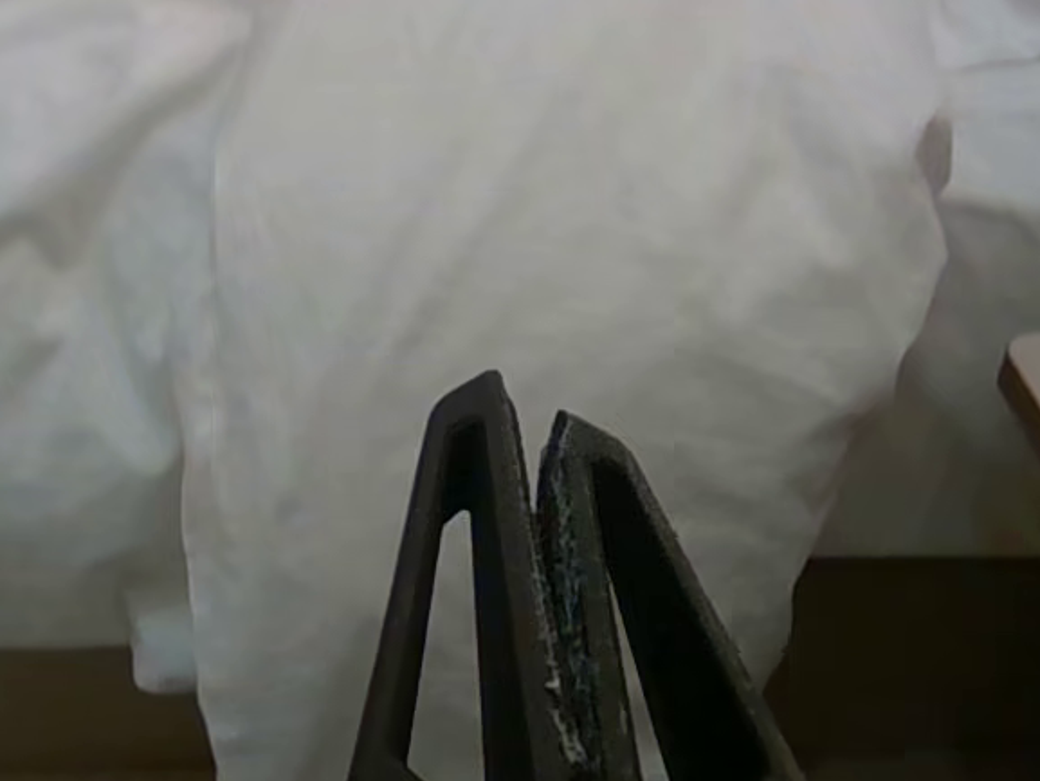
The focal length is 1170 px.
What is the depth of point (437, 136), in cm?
47.8
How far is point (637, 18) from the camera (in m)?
0.504
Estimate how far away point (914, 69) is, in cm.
50.1
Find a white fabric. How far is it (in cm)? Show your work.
Pixel: (575, 184)
Opposite edges: (182, 389), (884, 389)
Apparent span = 884 - 182 = 702 px
True span: about 29.6 cm
Depth = focal length * true span / apparent span = 1170 * 29.6 / 702 = 49.3 cm
